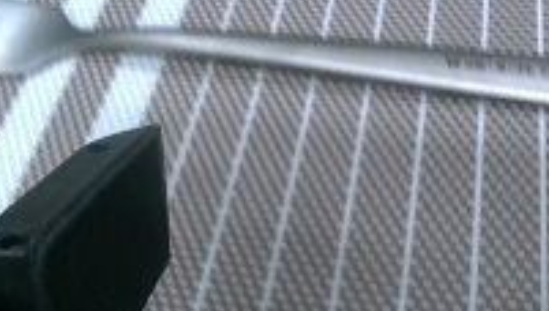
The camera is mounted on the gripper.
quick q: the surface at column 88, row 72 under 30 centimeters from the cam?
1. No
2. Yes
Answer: 2
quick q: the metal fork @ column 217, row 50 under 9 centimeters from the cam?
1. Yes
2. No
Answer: 2
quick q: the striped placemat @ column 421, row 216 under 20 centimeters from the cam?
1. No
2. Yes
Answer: 2
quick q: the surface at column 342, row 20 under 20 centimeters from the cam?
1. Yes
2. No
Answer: 1
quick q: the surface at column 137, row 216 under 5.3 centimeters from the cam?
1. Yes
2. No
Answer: 2
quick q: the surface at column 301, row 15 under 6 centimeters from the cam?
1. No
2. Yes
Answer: 1
